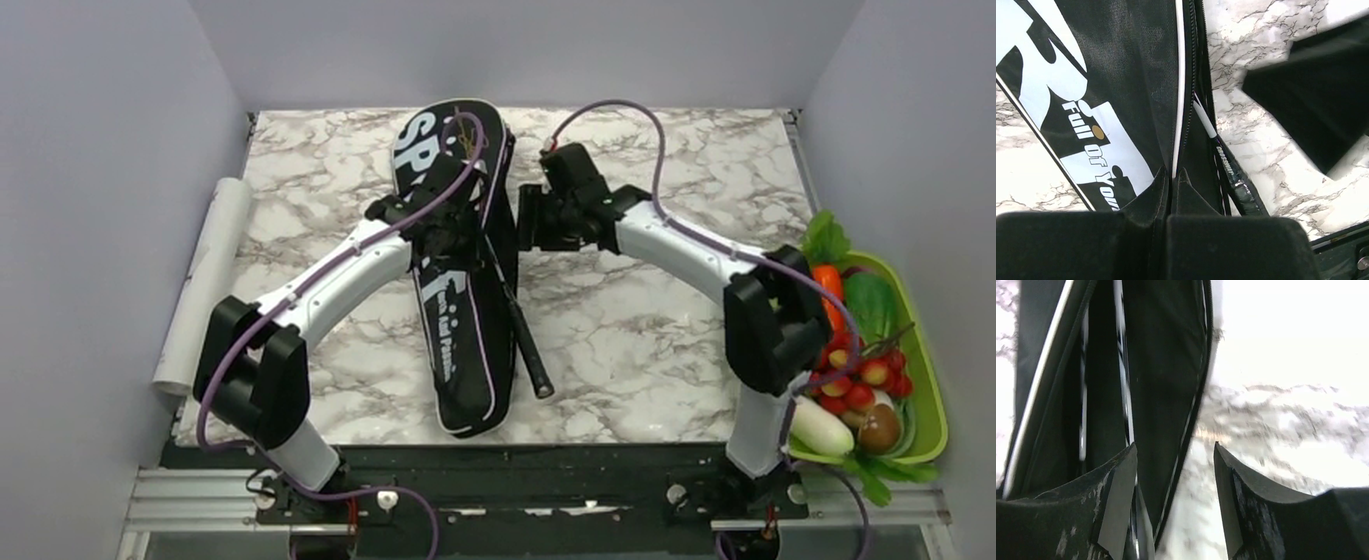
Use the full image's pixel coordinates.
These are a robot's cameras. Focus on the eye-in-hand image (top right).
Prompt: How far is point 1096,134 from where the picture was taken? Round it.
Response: 22 cm

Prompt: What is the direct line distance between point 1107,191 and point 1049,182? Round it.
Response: 7 cm

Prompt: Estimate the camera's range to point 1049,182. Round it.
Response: 25 cm

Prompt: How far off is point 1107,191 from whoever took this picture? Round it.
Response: 24 cm

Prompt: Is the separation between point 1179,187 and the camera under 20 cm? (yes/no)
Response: Yes

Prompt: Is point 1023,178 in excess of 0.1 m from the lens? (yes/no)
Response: Yes

